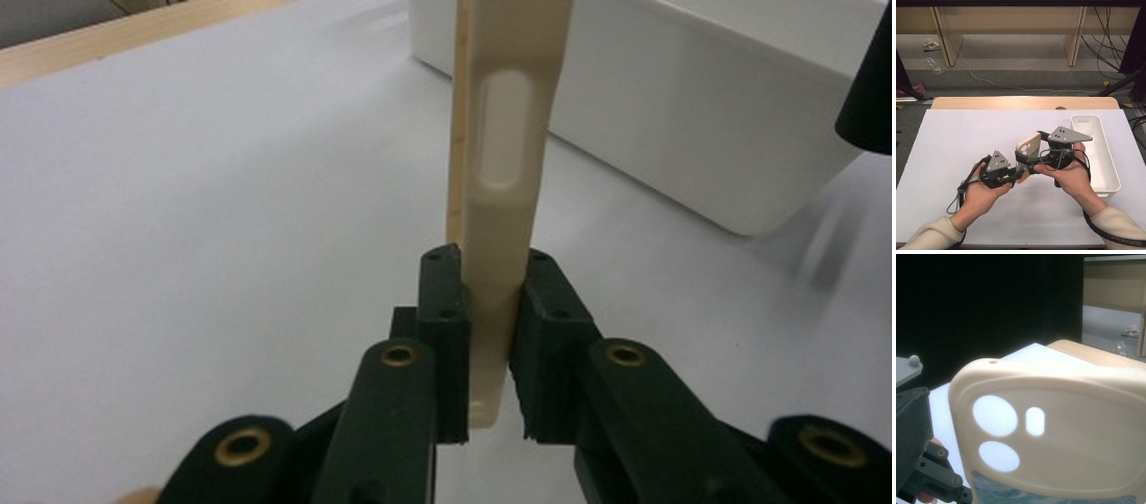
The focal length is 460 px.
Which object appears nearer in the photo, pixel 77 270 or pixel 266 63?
pixel 77 270

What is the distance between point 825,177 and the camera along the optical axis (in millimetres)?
204

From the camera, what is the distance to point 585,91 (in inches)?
9.95

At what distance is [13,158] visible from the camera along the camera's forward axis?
242 mm

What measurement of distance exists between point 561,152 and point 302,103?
0.559 ft

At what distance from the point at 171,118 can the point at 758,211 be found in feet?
1.10

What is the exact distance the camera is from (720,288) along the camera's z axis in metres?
0.23

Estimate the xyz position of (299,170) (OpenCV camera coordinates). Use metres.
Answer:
(-0.083, -0.046, 0.258)

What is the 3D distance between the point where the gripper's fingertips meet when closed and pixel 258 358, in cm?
11.8

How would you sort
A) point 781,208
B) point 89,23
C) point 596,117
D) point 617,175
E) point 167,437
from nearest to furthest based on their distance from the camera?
point 167,437 → point 781,208 → point 596,117 → point 617,175 → point 89,23

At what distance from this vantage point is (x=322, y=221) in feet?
0.77

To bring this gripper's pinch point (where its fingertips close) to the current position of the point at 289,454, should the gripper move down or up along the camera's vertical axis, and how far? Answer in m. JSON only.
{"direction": "down", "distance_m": 0.018}

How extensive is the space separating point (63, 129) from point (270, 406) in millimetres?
217

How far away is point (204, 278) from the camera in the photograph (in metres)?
0.21

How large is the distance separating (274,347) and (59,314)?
0.09m

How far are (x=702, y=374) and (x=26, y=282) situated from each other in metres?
0.30

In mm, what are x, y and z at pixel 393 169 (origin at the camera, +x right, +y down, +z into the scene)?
(-30, -49, 267)

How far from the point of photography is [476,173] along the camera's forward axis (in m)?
0.07

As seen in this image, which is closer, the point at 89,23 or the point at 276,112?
the point at 276,112

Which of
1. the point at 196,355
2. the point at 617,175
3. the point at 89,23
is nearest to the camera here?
the point at 196,355

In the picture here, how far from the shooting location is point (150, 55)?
1.037 ft

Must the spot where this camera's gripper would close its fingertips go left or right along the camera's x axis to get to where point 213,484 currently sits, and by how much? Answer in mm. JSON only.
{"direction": "left", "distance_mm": 36}

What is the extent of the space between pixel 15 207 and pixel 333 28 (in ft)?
0.81

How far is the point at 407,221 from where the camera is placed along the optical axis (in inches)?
9.51

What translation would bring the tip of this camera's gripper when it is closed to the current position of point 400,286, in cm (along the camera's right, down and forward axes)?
(-3.1, 0.9, 10.1)

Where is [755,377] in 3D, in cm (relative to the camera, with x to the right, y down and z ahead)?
(13.7, 5.5, 20.0)
